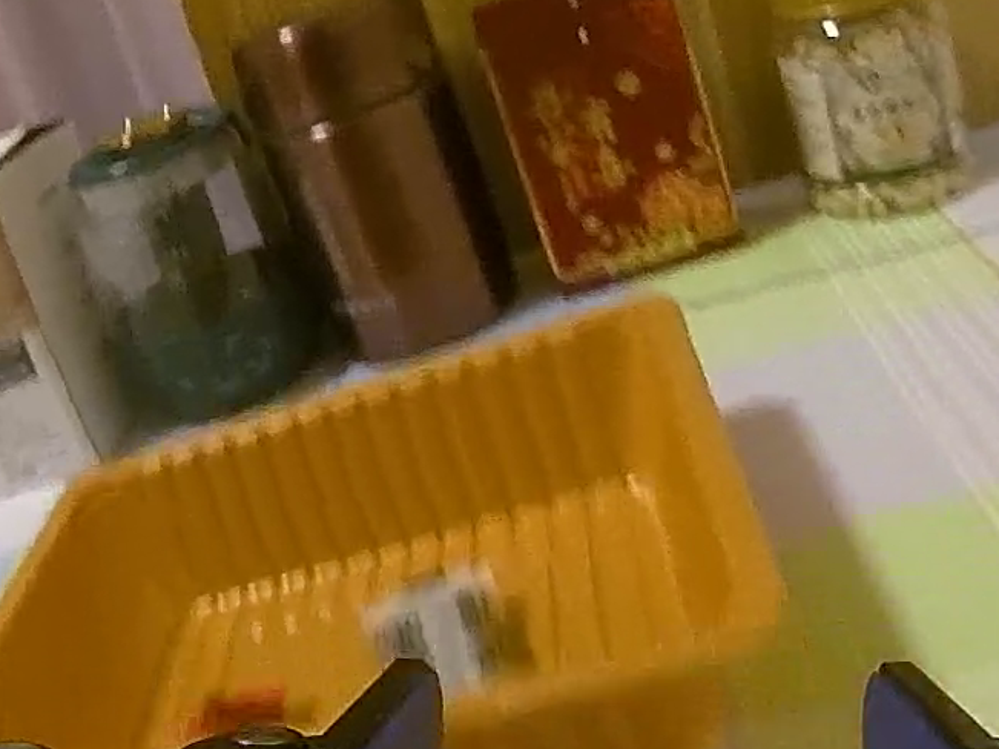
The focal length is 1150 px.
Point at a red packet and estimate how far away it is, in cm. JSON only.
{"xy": [591, 65], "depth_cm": 57.0}
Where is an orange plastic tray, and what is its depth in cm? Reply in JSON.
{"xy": [224, 564], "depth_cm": 45.3}
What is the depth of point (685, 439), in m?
0.353
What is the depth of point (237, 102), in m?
0.636
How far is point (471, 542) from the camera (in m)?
0.447
